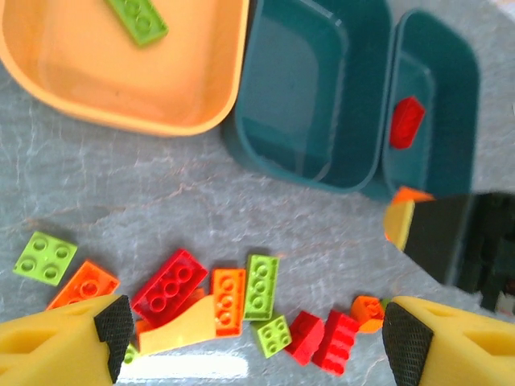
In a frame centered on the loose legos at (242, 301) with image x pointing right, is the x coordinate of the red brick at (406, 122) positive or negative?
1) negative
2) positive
2)

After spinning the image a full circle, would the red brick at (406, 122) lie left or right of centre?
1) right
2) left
1)

